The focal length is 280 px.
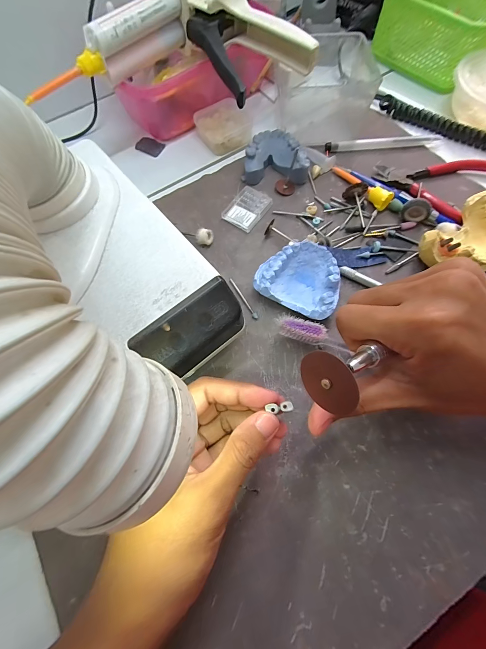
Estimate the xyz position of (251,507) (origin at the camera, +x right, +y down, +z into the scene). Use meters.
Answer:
(0.006, 0.126, 0.196)

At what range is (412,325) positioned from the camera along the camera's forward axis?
0.442 feet

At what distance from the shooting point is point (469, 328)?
13.2 centimetres

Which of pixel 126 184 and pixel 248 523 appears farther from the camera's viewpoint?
pixel 126 184

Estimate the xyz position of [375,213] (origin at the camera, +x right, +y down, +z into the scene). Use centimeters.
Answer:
(13.2, -11.1, 28.1)

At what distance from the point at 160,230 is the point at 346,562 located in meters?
0.254

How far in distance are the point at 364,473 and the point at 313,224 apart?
22.0 centimetres

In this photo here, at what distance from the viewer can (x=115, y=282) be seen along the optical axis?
0.188 metres

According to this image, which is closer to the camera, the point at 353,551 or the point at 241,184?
the point at 353,551

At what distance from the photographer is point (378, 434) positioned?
0.688ft

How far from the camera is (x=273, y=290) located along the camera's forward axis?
0.778ft

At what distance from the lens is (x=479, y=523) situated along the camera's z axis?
0.618 feet

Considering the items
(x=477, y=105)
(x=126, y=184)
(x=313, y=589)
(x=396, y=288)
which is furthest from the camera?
(x=477, y=105)

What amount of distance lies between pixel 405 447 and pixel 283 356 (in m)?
0.110

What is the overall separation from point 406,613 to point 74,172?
350mm

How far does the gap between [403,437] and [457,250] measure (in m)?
0.160

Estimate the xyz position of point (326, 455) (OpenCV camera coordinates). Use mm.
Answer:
(61, 95, 206)

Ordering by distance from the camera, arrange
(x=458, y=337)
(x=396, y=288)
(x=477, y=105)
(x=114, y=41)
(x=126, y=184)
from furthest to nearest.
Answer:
(x=477, y=105)
(x=114, y=41)
(x=126, y=184)
(x=396, y=288)
(x=458, y=337)

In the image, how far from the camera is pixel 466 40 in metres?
0.305

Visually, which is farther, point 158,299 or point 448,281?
point 158,299

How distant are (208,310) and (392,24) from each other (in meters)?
0.441

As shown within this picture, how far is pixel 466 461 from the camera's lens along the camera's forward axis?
0.203 m

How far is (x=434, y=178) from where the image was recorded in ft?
0.992
